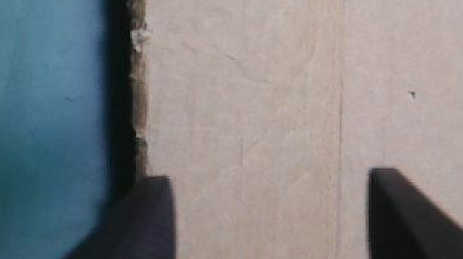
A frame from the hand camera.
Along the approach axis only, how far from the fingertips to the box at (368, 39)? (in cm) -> 15.3 cm in the pointing direction.
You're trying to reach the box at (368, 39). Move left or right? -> Right, that's it.
